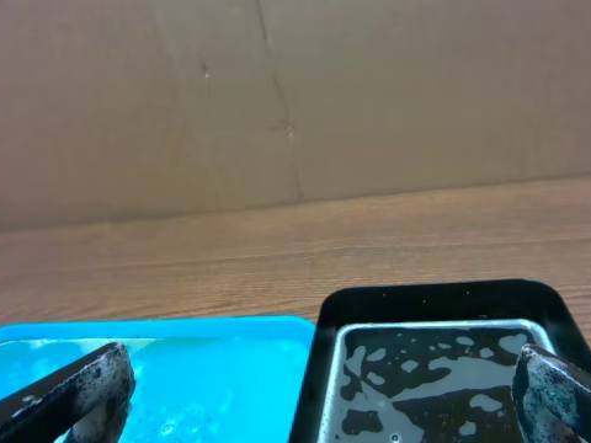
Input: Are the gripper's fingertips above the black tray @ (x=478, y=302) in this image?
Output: No.
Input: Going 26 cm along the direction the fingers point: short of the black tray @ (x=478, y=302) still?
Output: No.
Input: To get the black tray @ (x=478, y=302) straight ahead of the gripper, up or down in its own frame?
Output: Go down.
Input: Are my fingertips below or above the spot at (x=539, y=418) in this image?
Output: The fingertips appear above the spot at (x=539, y=418) in the image.
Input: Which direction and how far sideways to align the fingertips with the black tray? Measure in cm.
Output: Just about 13.3 cm to the right.
